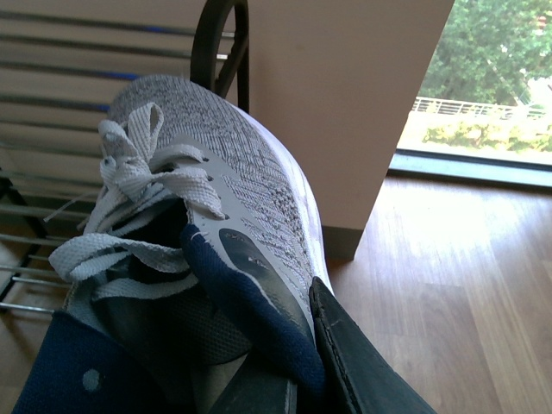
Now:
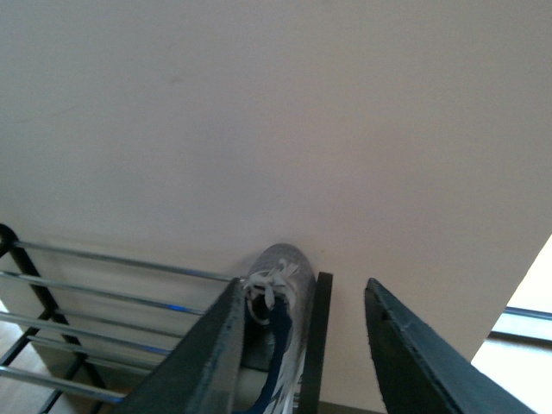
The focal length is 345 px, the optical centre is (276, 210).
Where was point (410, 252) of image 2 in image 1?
[363, 123]
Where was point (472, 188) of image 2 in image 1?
[422, 51]
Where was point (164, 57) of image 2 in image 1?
out of view
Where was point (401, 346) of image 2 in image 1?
on the gripper
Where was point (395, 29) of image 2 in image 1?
out of view
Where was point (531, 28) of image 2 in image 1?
out of view
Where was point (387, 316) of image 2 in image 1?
on the gripper
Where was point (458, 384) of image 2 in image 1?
on the gripper
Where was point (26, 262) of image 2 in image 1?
out of view
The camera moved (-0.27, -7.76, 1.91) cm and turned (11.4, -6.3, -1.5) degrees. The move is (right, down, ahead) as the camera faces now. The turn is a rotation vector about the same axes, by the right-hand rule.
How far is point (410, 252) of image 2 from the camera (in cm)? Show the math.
In image 1: (363, 123)
Lens distortion: small
With the camera's turn undone = (363, 123) rotated by (-11.4, 6.3, 1.5) degrees = (403, 195)
Shift in y = 195 - 252 = -57 px
Pixels from centre = 195 - 210 = -15 px
Depth = (focal length * move down - pixels from centre * move ahead) / shift = (345 * (-7.76) - (-15) * 1.91) / (-57) = (-2677.2 - (-28.65)) / (-57) = -2648.55 / (-57) = 46.5 cm
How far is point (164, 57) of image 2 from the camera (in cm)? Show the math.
In image 1: out of view, so can't triangulate
Depth by eye: about 37.3 cm
